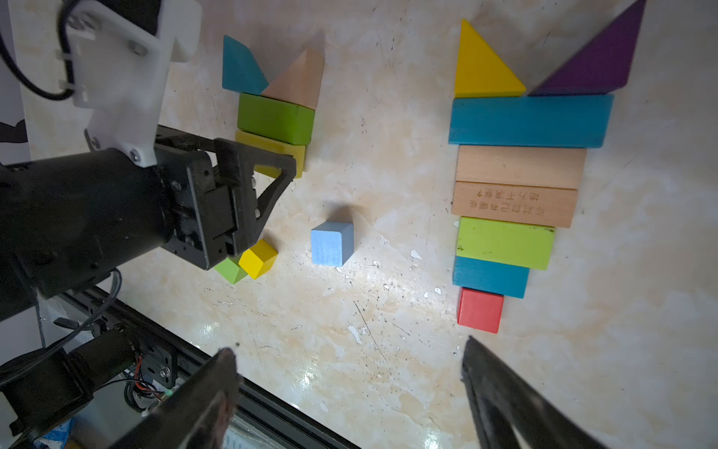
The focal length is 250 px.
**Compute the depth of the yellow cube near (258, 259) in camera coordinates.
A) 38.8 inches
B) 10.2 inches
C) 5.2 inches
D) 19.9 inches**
B)

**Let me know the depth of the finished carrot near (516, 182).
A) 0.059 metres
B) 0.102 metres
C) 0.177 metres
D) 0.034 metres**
C)

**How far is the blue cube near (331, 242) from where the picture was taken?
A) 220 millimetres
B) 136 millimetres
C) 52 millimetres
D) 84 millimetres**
A)

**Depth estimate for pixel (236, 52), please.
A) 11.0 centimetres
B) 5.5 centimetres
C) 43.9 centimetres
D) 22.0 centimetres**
D)

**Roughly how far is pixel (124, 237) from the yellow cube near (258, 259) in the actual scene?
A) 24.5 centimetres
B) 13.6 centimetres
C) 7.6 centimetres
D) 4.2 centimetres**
B)

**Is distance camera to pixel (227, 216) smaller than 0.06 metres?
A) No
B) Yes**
A)

